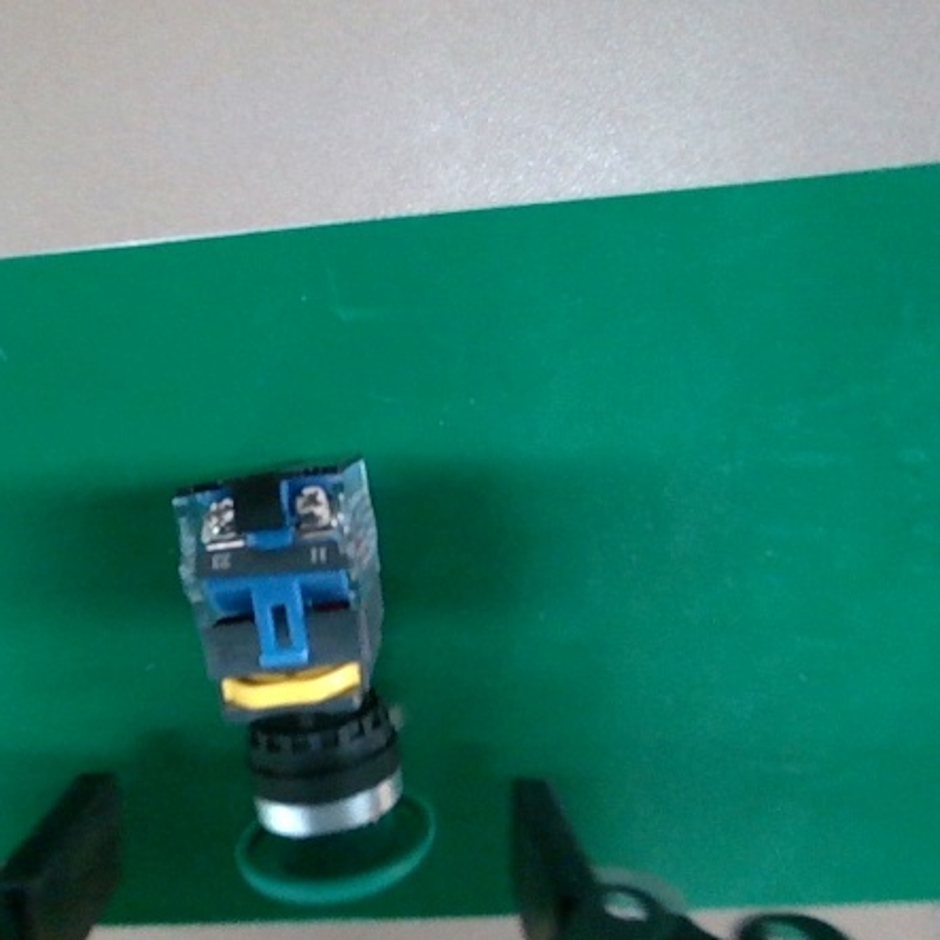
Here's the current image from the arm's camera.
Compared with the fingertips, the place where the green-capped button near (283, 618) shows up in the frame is higher.
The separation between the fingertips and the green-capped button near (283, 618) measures 48mm.
